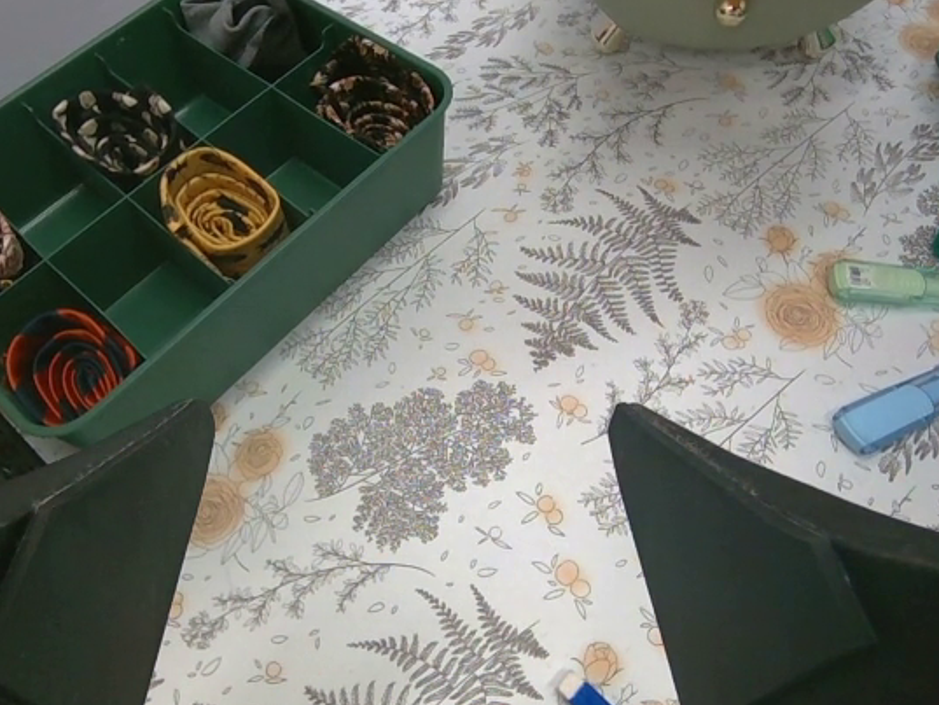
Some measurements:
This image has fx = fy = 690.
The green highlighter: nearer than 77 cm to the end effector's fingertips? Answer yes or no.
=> Yes.
